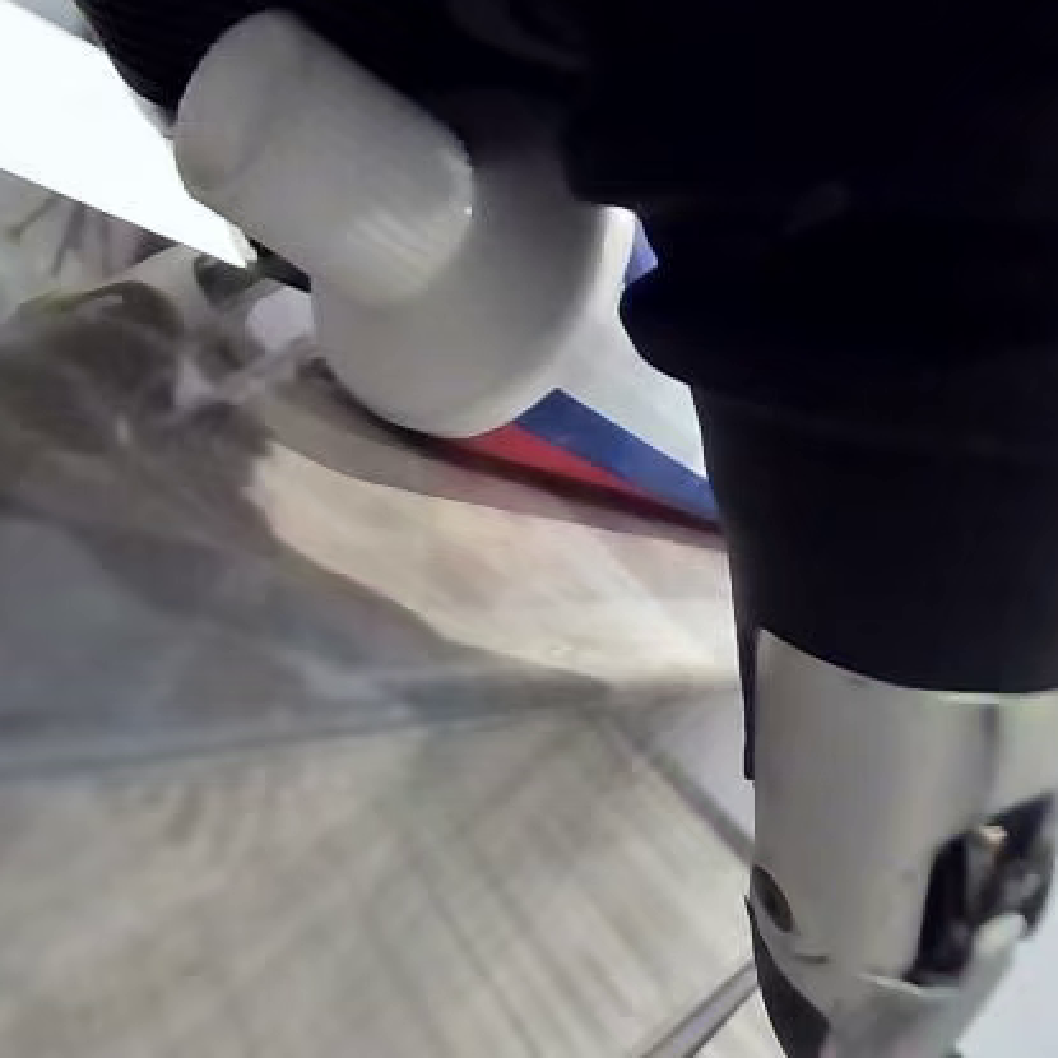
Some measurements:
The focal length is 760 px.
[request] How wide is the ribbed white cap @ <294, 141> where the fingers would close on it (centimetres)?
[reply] approx. 1.9 centimetres
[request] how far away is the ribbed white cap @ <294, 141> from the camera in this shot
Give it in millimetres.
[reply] approx. 66 millimetres
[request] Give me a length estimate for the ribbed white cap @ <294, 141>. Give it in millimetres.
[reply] approx. 29 millimetres
